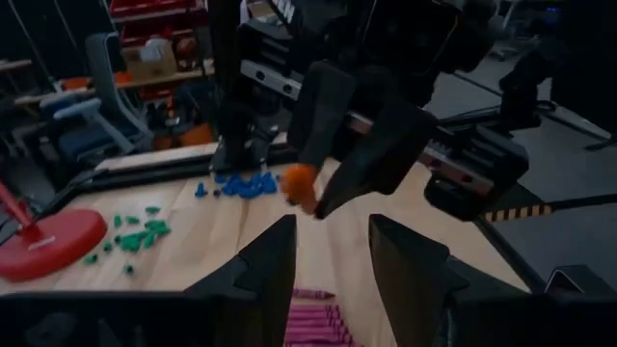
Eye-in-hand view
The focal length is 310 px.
Let me know the depth of point <546, 143>. In metres, please.
=> ~2.28 metres
Give me the depth of point <24, 67>. In metres, please.
=> ~3.21 metres
Give the depth of point <359, 232> relative to the camera. In metres, please.
=> ~0.44 metres
i need the depth for point <192, 103>
In metres, please.
=> ~2.59 metres
how much farther is point <558, 126> compared to point <266, 138>
In metres, please.
=> ~1.79 metres
How long would a straight line from point <24, 67> to point <180, 68> be, in metres?
=> ~2.00 metres
I want to know how far point <180, 68> is from the camera. In metres, please.
=> ~2.59 metres
